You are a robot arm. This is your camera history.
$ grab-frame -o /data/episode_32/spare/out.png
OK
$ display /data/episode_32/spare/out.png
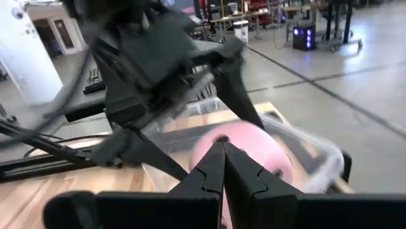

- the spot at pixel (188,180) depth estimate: 0.07 meters
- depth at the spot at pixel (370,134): 1.72 meters
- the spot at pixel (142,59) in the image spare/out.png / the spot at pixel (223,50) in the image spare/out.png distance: 0.09 meters
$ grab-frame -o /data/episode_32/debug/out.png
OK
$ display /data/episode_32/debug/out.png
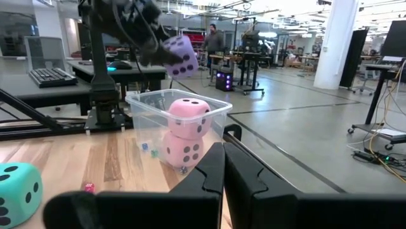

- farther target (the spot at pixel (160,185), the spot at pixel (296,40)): the spot at pixel (296,40)
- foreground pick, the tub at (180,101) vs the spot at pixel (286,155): the tub at (180,101)
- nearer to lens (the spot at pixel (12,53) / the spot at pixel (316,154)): the spot at pixel (316,154)
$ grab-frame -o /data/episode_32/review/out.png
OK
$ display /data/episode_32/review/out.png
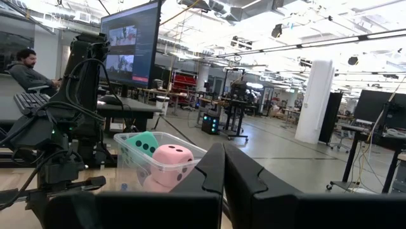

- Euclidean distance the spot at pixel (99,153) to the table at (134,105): 0.52 meters
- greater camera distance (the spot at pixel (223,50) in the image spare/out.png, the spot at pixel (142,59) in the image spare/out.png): the spot at pixel (223,50) in the image spare/out.png
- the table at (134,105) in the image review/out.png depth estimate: 1.20 meters
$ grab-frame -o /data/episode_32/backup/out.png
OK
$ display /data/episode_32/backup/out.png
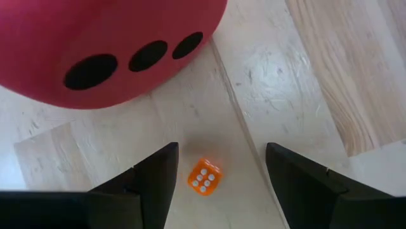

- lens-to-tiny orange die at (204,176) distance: 0.11 meters
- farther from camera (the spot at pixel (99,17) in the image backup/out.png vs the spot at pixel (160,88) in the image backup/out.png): the spot at pixel (160,88) in the image backup/out.png
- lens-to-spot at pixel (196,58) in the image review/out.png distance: 6.06 meters
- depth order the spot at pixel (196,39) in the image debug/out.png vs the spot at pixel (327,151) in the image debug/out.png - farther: the spot at pixel (196,39) in the image debug/out.png
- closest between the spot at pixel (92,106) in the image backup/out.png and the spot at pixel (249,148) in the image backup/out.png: the spot at pixel (92,106) in the image backup/out.png
